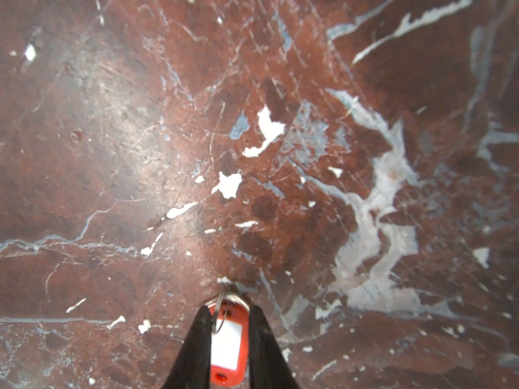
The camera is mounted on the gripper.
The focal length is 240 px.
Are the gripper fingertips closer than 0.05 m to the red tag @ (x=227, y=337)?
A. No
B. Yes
B
